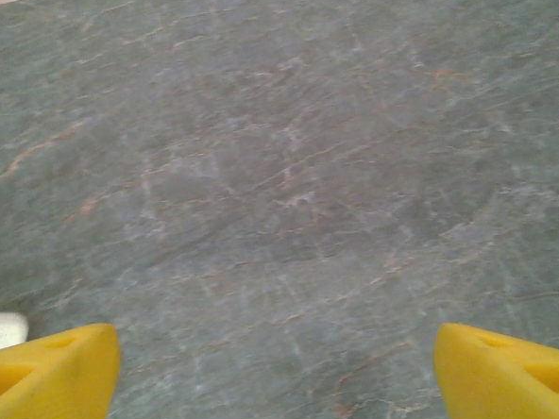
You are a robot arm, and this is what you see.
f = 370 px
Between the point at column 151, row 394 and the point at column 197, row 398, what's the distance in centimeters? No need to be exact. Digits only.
4
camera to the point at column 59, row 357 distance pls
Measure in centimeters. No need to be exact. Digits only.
7
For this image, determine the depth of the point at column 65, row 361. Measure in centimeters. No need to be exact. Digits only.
7
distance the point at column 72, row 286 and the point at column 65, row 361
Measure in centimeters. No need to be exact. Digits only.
29
